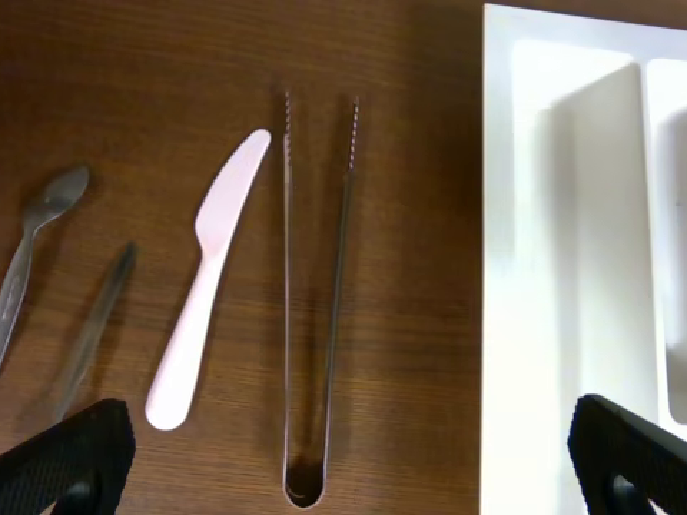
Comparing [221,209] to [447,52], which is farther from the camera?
[447,52]

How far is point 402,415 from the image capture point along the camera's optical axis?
0.836ft

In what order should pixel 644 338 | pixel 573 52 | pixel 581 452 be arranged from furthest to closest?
pixel 573 52, pixel 644 338, pixel 581 452

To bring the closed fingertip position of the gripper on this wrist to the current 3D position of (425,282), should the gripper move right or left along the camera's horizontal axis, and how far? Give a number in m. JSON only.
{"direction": "right", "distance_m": 0.047}

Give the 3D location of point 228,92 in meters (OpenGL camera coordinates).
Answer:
(-0.069, 0.099, -0.280)

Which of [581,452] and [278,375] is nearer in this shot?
[581,452]

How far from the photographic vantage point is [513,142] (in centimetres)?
23.6

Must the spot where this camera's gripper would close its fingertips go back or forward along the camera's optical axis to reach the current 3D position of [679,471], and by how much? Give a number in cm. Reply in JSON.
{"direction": "back", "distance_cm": 3.1}

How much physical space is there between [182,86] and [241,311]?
139 mm

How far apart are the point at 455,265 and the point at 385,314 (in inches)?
2.02

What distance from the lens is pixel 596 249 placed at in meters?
0.265

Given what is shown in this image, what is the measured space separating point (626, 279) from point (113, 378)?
0.277 meters

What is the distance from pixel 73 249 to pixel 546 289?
0.888 ft

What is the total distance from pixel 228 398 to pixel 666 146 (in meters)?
0.315

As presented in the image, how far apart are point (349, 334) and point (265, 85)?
158mm

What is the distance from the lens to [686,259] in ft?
0.939

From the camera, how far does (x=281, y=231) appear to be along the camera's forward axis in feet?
0.877

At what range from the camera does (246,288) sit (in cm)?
26.0

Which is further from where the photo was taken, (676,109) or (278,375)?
(676,109)

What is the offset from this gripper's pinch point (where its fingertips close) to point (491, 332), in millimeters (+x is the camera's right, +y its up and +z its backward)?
(68, -1, -121)

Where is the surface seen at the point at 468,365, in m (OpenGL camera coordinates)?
(0.071, -0.062, -0.263)

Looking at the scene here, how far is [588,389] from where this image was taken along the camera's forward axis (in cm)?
26.1

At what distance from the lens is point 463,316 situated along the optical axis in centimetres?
26.8

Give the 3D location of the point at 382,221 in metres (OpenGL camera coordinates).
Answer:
(0.023, 0.021, -0.274)

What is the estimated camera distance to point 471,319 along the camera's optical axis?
268mm

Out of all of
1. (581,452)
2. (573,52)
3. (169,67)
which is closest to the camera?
(581,452)

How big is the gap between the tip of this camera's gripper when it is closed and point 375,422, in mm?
168
